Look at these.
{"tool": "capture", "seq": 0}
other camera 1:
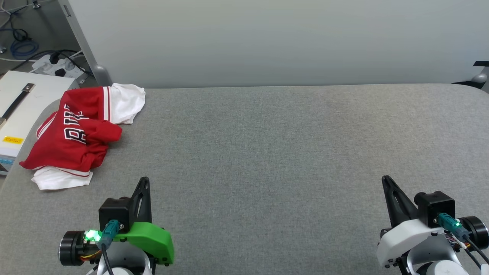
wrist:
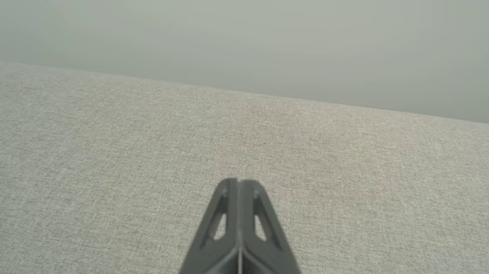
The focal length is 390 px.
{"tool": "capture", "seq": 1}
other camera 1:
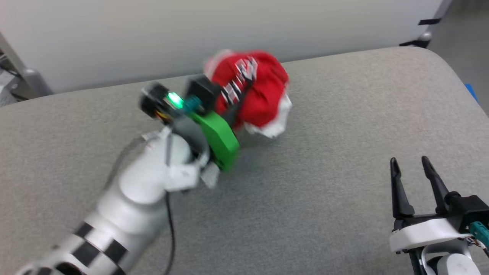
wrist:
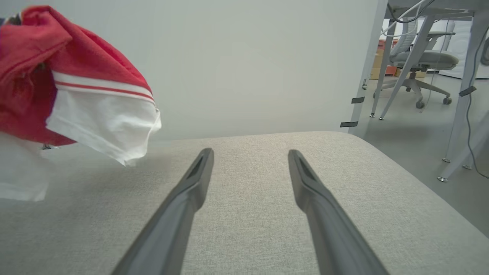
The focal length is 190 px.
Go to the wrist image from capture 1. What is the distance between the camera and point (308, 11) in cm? Point (308, 11) sits about 52.6 centimetres away.
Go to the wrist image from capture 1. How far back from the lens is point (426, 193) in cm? The depth is 29.1 centimetres.
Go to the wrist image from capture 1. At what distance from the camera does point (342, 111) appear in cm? It's 67.9 centimetres away.
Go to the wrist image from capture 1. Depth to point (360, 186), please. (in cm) I'd say 30.1 centimetres.
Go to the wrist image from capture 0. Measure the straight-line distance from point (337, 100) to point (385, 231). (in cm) Around 41.4 centimetres, point to point.
